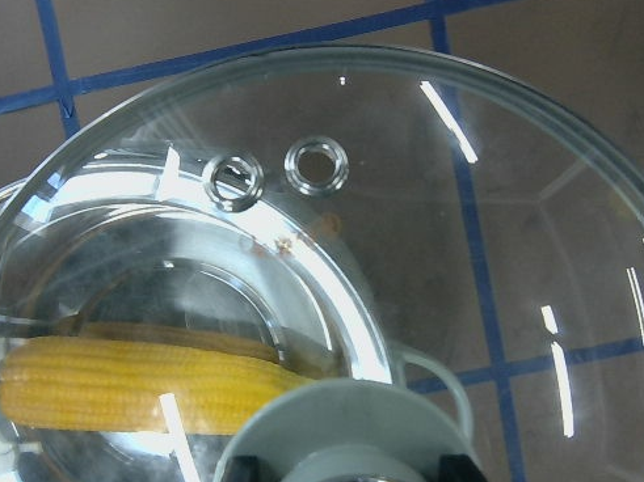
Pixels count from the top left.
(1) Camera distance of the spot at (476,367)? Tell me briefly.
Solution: I'd say 40.0 cm.
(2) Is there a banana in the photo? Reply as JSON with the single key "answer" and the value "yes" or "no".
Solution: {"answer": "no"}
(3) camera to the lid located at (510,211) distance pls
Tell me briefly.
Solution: The camera is 34.3 cm from the lid located at (510,211).
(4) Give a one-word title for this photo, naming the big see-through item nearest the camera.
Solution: Lid
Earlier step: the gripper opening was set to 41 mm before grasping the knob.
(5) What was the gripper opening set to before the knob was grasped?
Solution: 41 mm
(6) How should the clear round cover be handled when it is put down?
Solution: Lower it gently and keep it level
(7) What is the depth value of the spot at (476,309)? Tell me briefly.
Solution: 39.4 cm from the camera.
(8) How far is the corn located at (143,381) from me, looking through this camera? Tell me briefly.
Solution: Close to 24.2 cm.
